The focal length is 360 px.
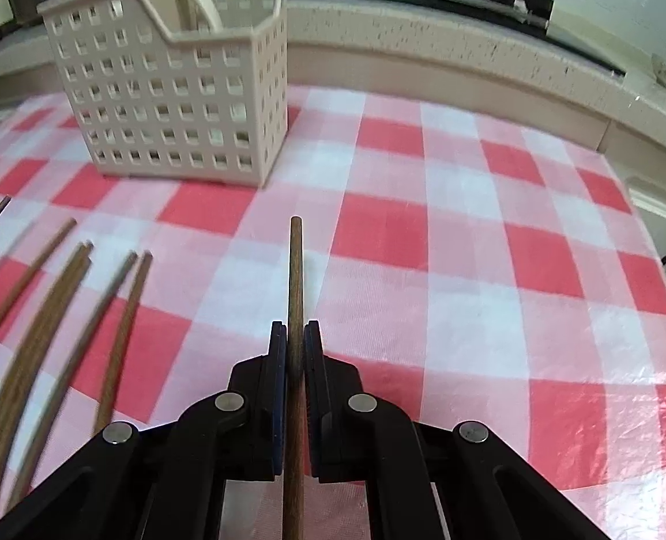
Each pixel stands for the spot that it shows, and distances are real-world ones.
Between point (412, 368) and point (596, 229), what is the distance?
209 millimetres

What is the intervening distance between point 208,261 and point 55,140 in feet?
0.89

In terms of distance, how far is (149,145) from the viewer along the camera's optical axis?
205mm

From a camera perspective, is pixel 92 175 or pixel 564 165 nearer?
pixel 92 175

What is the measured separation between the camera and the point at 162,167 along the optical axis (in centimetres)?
21.9

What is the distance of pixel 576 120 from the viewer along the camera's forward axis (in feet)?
0.98

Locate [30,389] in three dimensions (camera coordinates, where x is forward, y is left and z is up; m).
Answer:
(0.124, 0.150, -0.065)

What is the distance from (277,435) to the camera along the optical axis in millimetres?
75

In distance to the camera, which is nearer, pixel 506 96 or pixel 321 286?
pixel 321 286

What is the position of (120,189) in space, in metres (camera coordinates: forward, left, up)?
(0.223, 0.156, 0.058)

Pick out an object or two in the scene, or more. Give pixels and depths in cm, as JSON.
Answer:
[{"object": "cream spoon handle", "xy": [198, 1], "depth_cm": 16.4}]

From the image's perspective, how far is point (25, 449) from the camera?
105 mm

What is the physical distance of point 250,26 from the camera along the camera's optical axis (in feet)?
0.65

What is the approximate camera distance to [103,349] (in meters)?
0.15

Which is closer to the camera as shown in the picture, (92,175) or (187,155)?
(187,155)

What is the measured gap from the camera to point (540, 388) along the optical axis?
0.496 ft

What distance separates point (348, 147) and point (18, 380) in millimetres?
276

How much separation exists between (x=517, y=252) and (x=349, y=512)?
17.9 centimetres
